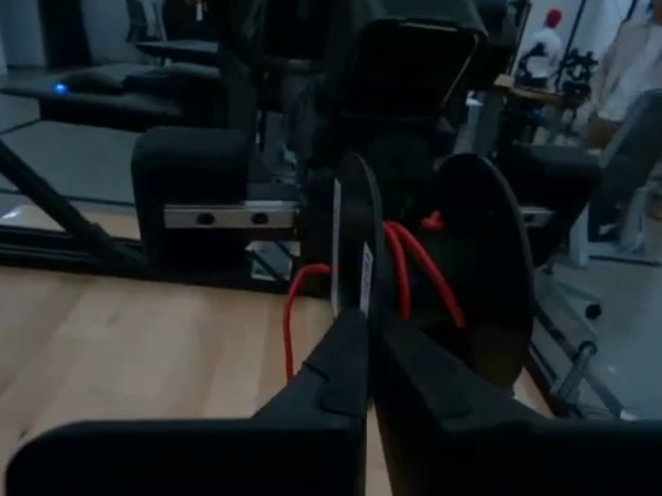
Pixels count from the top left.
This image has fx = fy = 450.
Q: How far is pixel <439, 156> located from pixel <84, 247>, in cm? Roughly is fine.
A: 50
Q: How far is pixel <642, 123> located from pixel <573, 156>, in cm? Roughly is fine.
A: 175
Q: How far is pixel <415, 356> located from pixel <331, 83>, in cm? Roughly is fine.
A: 14
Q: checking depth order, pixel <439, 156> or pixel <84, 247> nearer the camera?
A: pixel <439, 156>
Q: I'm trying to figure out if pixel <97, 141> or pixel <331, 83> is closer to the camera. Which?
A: pixel <331, 83>
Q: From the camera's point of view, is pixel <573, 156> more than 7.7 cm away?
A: Yes.
